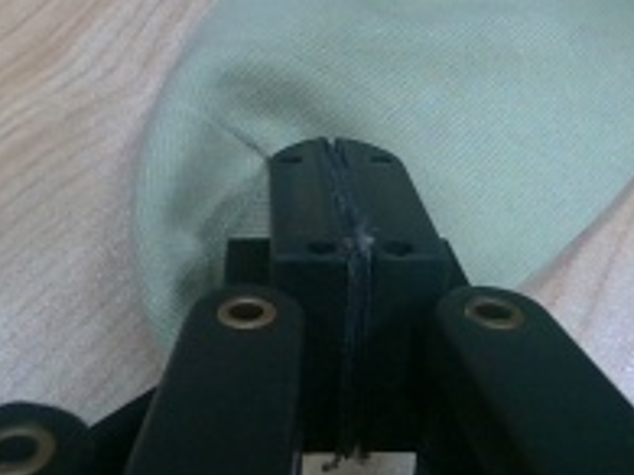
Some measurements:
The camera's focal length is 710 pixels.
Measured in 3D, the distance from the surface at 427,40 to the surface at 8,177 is 73 millimetres.
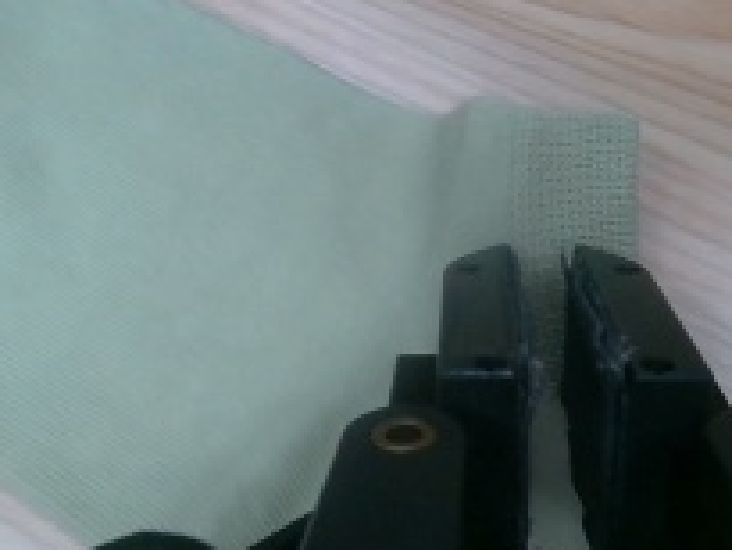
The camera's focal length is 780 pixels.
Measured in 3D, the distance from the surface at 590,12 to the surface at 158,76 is 71 millimetres.
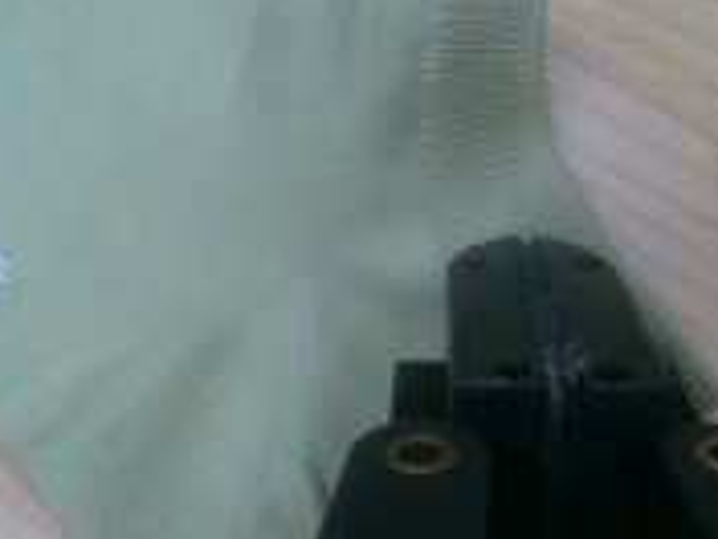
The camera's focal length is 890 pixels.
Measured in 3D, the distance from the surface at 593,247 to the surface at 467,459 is 45 millimetres.
